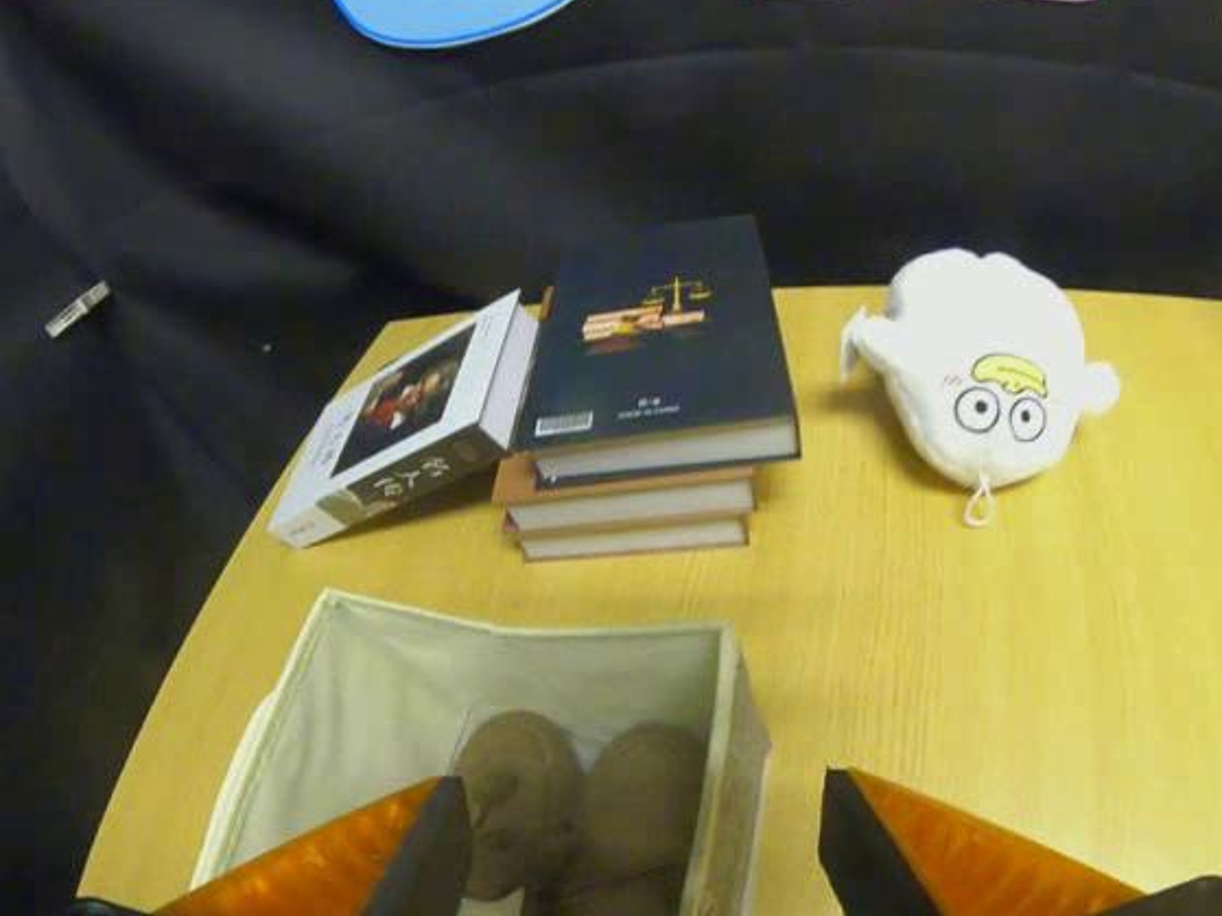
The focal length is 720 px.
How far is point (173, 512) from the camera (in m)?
0.91
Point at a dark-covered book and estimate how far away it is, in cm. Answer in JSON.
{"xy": [663, 394], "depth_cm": 42.9}
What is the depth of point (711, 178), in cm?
65.8
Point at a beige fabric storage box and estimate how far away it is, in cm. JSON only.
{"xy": [392, 672], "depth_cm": 35.6}
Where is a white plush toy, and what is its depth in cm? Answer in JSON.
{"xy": [973, 339], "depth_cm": 42.4}
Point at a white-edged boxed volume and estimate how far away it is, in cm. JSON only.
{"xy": [412, 431], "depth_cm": 51.2}
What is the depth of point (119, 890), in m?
0.40
